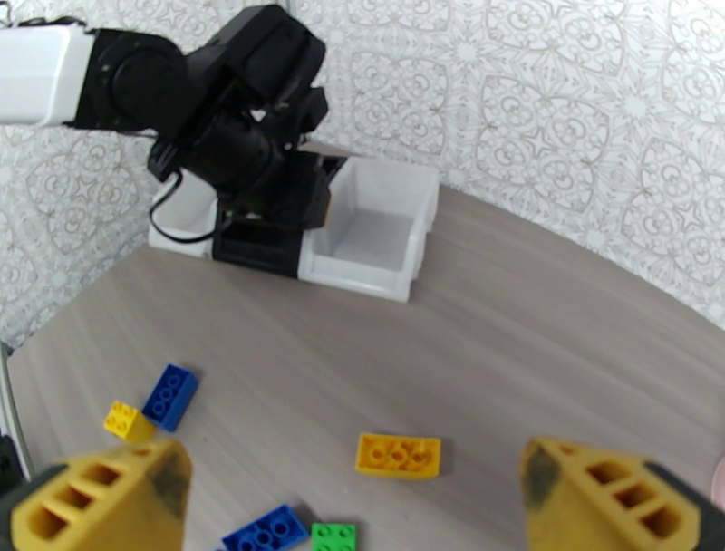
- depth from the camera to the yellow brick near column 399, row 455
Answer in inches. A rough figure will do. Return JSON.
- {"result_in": 11}
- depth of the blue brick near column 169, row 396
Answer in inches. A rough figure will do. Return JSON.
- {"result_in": 13}
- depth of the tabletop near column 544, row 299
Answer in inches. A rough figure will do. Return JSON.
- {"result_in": 16}
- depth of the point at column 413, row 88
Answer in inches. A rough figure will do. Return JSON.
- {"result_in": 21}
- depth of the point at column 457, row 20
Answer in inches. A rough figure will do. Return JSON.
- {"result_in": 16}
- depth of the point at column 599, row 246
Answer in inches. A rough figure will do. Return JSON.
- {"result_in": 19}
